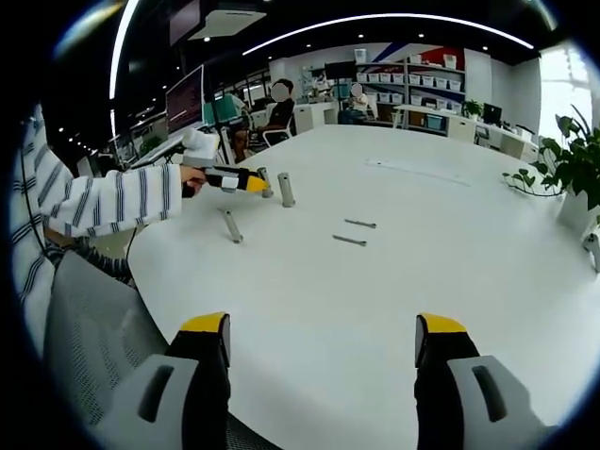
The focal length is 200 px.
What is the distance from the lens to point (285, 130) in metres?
2.08

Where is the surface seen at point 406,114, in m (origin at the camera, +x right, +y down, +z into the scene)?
(2.435, -2.618, 3.696)

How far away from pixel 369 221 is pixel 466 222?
0.18 m

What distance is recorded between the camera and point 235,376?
0.15 metres

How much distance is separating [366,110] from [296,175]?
4.18 metres

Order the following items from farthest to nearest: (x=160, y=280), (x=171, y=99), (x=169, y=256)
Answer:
(x=171, y=99)
(x=169, y=256)
(x=160, y=280)

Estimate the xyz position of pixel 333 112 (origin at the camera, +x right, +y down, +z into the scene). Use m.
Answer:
(0.641, -2.265, 3.544)

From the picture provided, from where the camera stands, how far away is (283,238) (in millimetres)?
310

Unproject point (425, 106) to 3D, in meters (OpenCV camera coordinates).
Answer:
(2.903, -2.865, 3.446)

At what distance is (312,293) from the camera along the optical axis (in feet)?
0.72

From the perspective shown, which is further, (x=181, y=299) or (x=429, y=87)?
(x=429, y=87)

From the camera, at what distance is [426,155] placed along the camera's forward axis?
1.731ft

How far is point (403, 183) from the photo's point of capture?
39.5 cm

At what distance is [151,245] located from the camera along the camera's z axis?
0.36 m

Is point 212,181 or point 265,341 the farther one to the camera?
point 212,181

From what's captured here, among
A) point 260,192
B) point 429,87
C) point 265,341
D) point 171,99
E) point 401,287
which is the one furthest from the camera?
point 429,87

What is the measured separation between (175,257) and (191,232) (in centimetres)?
7.0

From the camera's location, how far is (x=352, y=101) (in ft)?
11.44

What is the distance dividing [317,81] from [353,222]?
197.32 inches

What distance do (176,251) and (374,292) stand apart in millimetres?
343

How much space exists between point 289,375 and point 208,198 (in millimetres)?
465

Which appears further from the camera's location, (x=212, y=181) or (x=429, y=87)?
(x=429, y=87)

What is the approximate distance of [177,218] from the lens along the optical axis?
1.436ft
